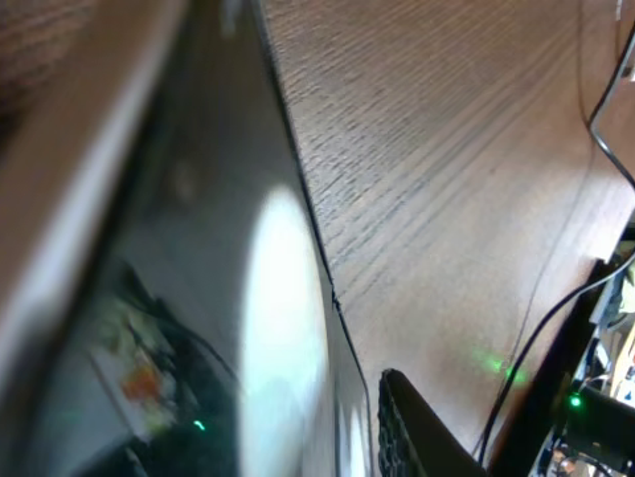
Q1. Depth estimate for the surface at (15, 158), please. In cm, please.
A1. The surface at (15, 158) sits about 7.6 centimetres away.

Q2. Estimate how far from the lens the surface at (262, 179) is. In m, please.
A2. Estimated at 0.114 metres.

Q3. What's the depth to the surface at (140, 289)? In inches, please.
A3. Looks like 3.8 inches.

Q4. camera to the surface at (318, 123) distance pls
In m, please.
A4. Approximately 0.126 metres.

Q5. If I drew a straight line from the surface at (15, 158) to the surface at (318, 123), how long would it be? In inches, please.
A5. Roughly 3.0 inches.

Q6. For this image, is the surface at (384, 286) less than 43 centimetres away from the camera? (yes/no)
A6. Yes.

